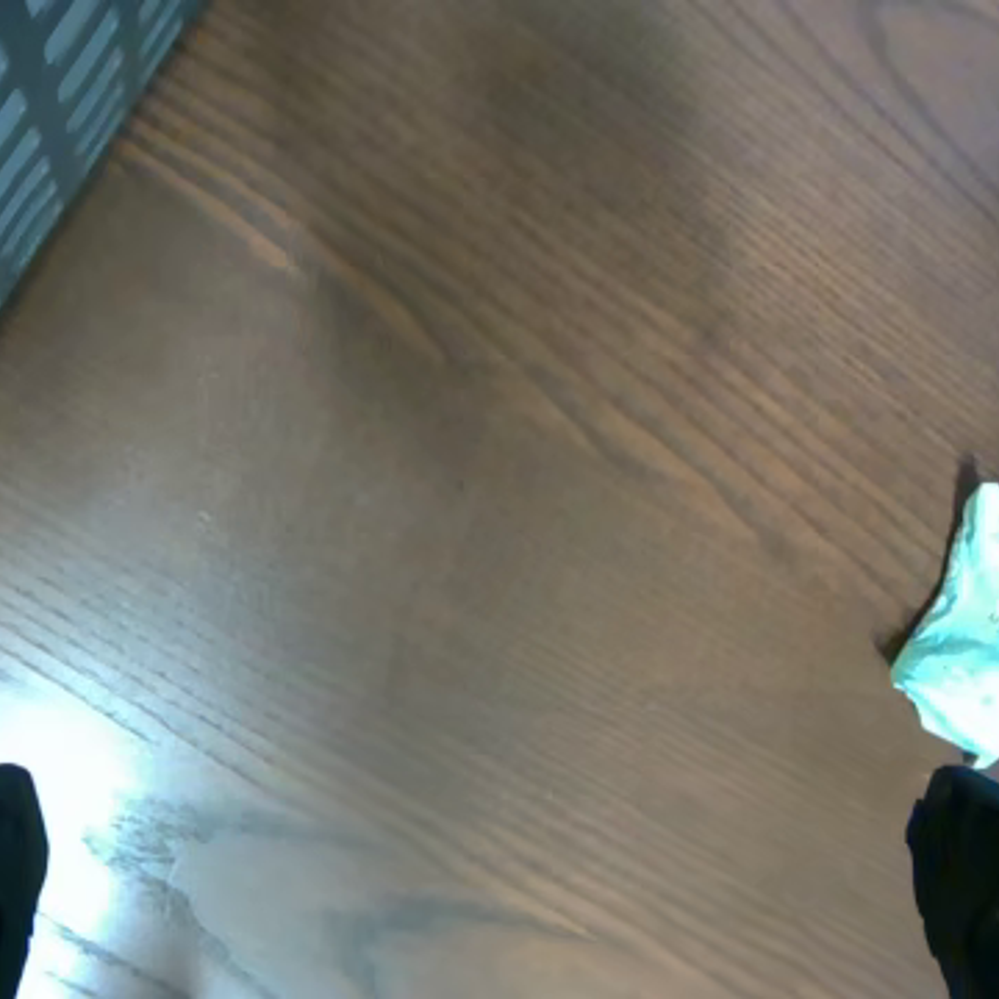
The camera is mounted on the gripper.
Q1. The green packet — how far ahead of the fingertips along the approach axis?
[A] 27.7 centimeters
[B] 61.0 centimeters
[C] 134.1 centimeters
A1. [A] 27.7 centimeters

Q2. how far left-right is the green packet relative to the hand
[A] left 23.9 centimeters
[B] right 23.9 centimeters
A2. [B] right 23.9 centimeters

